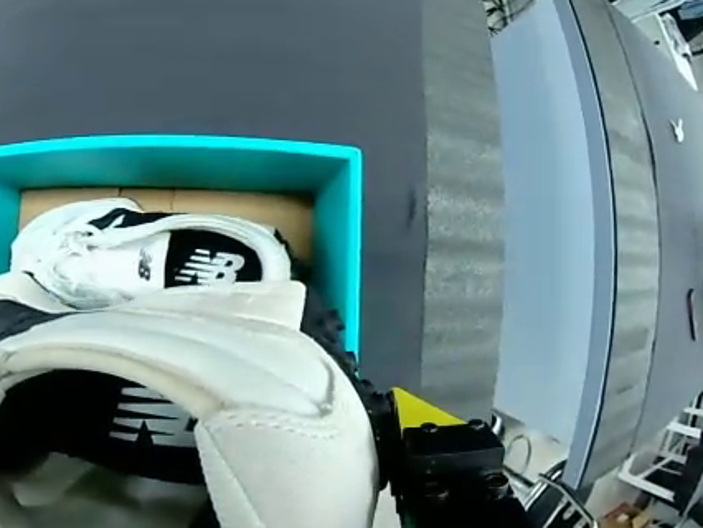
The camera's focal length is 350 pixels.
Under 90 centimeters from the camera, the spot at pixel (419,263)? yes
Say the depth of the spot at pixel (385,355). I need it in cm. 38.2
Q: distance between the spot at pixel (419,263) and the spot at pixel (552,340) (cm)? 48.9
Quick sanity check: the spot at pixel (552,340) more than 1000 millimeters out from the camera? no
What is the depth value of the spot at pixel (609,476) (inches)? 66.3
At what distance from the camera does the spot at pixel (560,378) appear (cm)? 63.4
